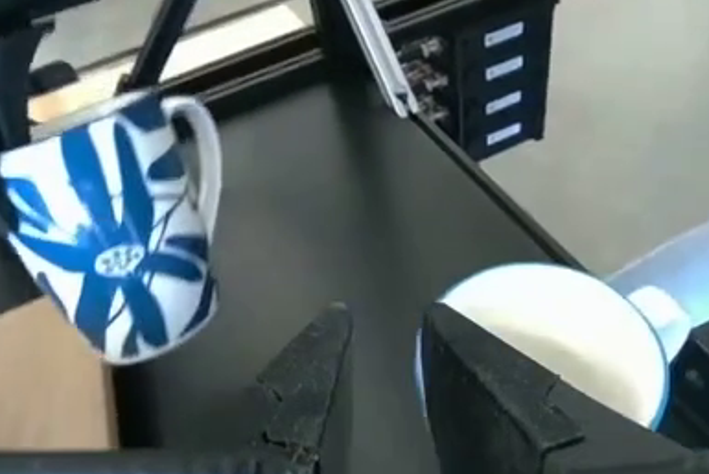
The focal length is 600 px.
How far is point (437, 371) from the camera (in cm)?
9.0
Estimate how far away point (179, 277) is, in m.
0.272
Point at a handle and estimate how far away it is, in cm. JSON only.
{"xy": [652, 301], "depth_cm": 22.1}
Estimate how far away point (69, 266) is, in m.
0.245
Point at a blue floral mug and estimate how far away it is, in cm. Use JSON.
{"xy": [109, 238], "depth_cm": 24.5}
